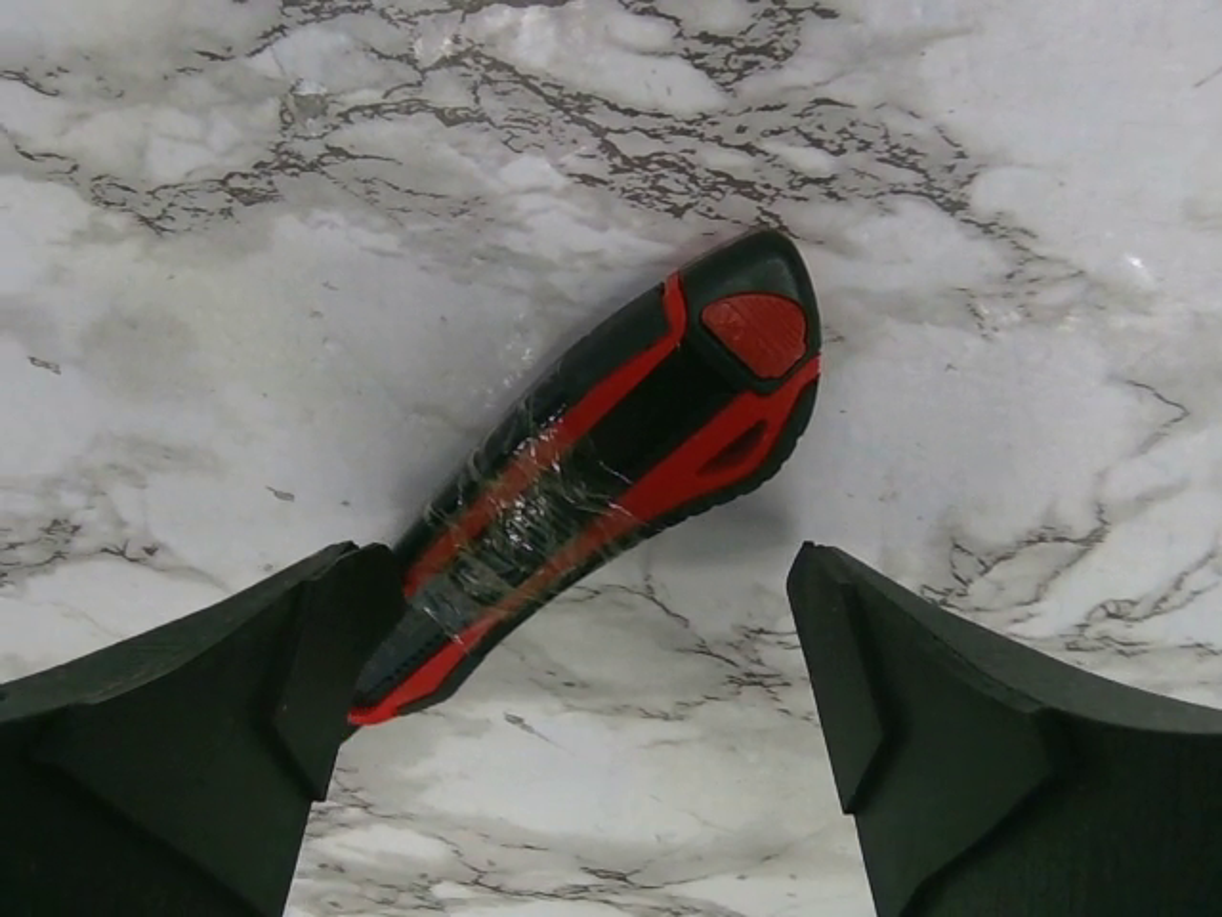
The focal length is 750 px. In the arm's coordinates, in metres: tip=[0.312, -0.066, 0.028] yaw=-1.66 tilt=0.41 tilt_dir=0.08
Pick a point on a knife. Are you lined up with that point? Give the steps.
Knife: at (631, 449)
Where the gripper would land: (583, 562)
Gap right in the picture ≈ 0.010 m
Gap up in the picture ≈ 0.027 m
Picture right, in the arm's axes = (cos(yaw), sin(yaw)) = (cos(-1.66), sin(-1.66)) = (-0.089, -0.996)
Picture up, in the arm's axes = (-sin(yaw), cos(yaw)) = (0.996, -0.089)
Move = gap right · picture right + gap up · picture up = 0.010 · (-0.089, -0.996) + 0.027 · (0.996, -0.089) = (0.026, -0.012) m
Target = tip + move = (0.312, -0.066) + (0.026, -0.012) = (0.338, -0.078) m
Distance to move = √(0.026² + (-0.012)²) = 0.029 m
Lined up (within 0.02 m)? 0.029 ≥ 0.02, so no
